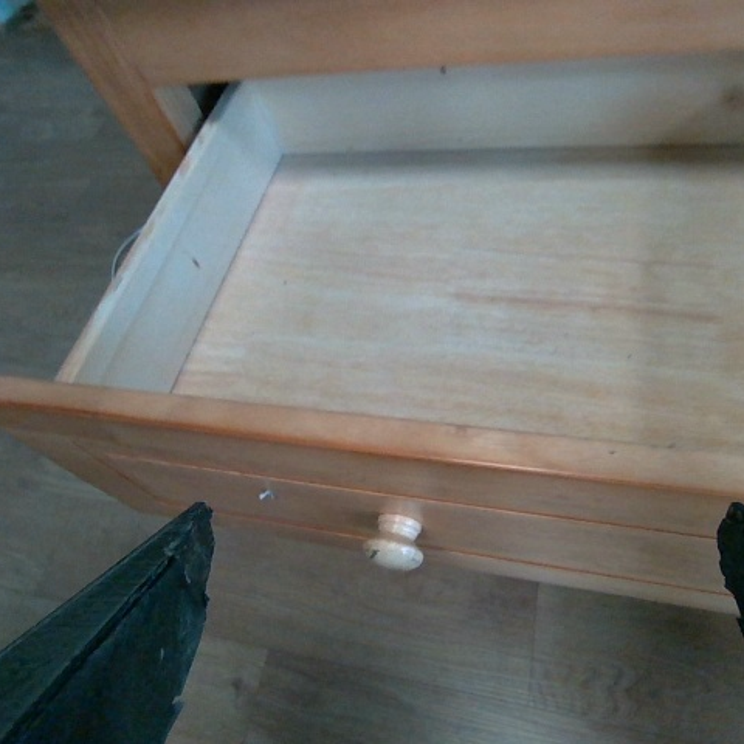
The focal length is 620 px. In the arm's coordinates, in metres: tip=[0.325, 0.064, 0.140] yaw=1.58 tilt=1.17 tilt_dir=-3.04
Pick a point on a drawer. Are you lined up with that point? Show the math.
Drawer: at (450, 444)
Going straight down, the gripper lands at: (525, 708)
Error right in the picture ≈ -0.010 m
Error up in the picture ≈ 0.061 m
Picture right, in the arm's axes = (cos(yaw), sin(yaw)) = (cos(1.58), sin(1.58)) = (-0.009, 1.000)
Picture up, in the arm's axes = (-sin(yaw), cos(yaw)) = (-1.000, -0.009)
Move = error right · picture right + error up · picture up = -0.010 · (-0.009, 1.000) + 0.061 · (-1.000, -0.009) = (-0.061, -0.011) m
Target = tip + move = (0.325, 0.064) + (-0.061, -0.011) = (0.264, 0.053) m
Distance to move = √((-0.061)² + (-0.011)²) = 0.062 m
Lined up (within 0.02 m)? 0.062 ≥ 0.02, so no
